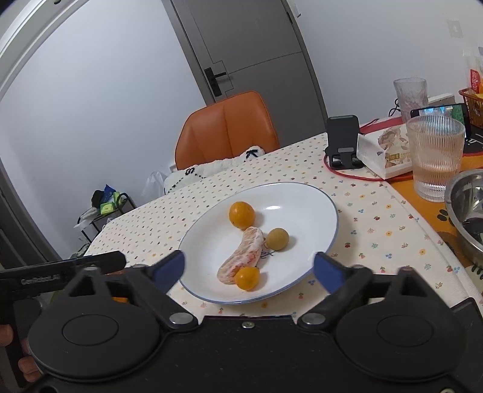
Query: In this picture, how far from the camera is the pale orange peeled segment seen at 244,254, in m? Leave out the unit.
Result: 0.249
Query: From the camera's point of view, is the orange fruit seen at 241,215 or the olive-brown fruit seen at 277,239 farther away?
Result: orange fruit
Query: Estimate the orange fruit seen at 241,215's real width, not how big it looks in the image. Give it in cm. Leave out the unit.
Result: 4.0
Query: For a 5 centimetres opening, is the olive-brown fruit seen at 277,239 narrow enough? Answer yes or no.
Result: yes
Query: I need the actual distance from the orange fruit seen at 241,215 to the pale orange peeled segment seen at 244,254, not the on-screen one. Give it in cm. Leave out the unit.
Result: 7.6
